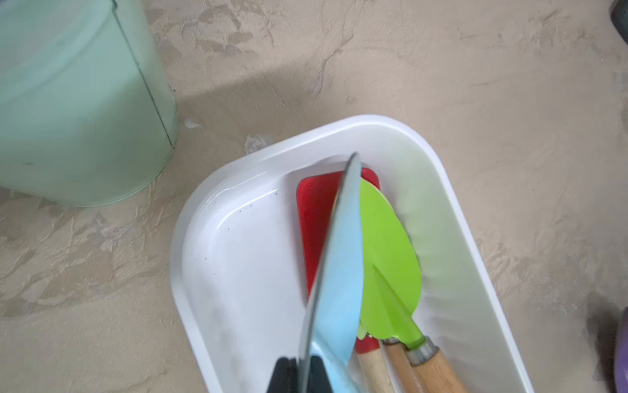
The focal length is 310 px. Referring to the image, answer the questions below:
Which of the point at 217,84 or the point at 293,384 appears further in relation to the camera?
the point at 217,84

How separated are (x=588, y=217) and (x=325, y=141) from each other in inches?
12.01

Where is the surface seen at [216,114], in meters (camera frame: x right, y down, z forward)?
(-0.070, -0.055, 0.217)

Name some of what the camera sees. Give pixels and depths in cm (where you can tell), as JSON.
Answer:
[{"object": "blue shovel", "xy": [340, 264]}, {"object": "storage box", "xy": [237, 264], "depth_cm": 20.4}, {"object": "green shovel", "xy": [387, 254], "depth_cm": 22.0}]

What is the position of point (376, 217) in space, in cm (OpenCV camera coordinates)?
(4.3, 1.4, 21.9)

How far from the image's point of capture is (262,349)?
0.661 feet

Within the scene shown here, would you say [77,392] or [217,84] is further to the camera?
[217,84]

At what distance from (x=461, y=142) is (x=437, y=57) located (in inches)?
2.98

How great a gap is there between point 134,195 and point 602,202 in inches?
16.87

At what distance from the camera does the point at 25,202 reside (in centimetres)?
17.2

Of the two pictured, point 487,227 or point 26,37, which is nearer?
point 26,37

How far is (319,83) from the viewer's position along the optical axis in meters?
0.24

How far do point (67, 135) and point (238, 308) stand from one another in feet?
0.46

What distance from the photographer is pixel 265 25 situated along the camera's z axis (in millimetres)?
237

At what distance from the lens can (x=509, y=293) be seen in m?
0.27

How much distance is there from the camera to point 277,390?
2.84 inches

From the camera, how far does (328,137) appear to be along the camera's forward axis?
6.78 inches

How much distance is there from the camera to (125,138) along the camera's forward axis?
0.13 metres
